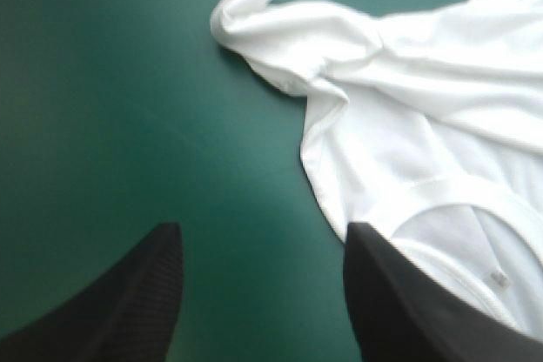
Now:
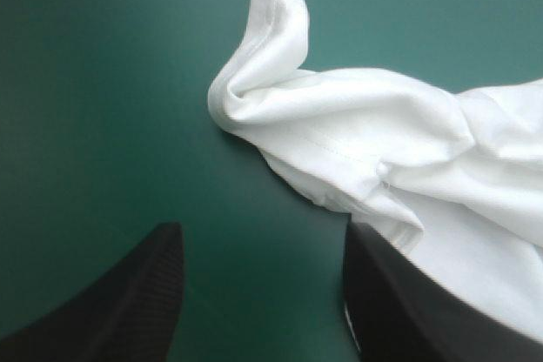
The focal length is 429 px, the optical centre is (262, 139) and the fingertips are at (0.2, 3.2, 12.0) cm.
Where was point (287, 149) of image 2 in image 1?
[262, 54]
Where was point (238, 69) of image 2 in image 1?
[230, 0]
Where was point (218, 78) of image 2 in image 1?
[217, 9]
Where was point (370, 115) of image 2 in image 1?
[316, 30]
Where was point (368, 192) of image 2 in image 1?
[314, 76]
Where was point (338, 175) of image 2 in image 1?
[294, 66]
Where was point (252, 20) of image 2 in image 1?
out of view
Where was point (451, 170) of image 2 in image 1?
[368, 66]
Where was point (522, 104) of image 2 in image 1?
[415, 23]
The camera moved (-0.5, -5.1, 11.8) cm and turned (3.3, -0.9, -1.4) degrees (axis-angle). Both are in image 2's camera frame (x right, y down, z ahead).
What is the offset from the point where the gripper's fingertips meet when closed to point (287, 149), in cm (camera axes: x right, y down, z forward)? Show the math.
Match in image 1: (262, 54)
Lens distortion: small
With the camera's turn undone = (262, 54) rotated by (-3.3, 0.9, 1.4) degrees = (270, 80)
Parallax in y = 80 - 149 = -69 px
Pixels from centre = 80 - 139 = -59 px
Depth = (focal length * move down - pixels from centre * move ahead) / parallax = (429 * (-5.1) - (-59) * 11.8) / (-69) = (-2187.9 - (-696.2)) / (-69) = -1491.7 / (-69) = 21.6 cm
Right of the camera = (x - centre x) * depth / focal length = (287 - 262) * 21.6 / 429 = 1.3 cm
Down from the camera = (y - centre y) * depth / focal length = (149 - 139) * 21.6 / 429 = 0.5 cm
From the fingertips = (right, down, depth) - fingertips = (1.3, 0.5, 21.6) - (0.2, 3.2, 12.0) = (1.1, -2.7, 9.6) cm
Between the fingers? no
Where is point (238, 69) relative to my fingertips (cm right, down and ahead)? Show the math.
Match in image 1: (230, 0)
Lens distortion: small
With the camera's turn undone = (230, 0) rotated by (-3.3, 0.9, 1.4) degrees = (240, 26)
Parallax in y = 26 - 69 = -43 px
Pixels from centre = 26 - 139 = -113 px
Depth = (focal length * move down - pixels from centre * move ahead) / parallax = (429 * (-5.1) - (-113) * 11.8) / (-43) = (-2187.9 - (-1333.4)) / (-43) = -854.5 / (-43) = 19.9 cm
Right of the camera = (x - centre x) * depth / focal length = (238 - 262) * 19.9 / 429 = -1.1 cm
Down from the camera = (y - centre y) * depth / focal length = (69 - 139) * 19.9 / 429 = -3.2 cm
From the fingertips = (right, down, depth) - fingertips = (-1.1, -3.2, 19.9) - (0.2, 3.2, 12.0) = (-1.3, -6.4, 7.9) cm
Between the fingers? no
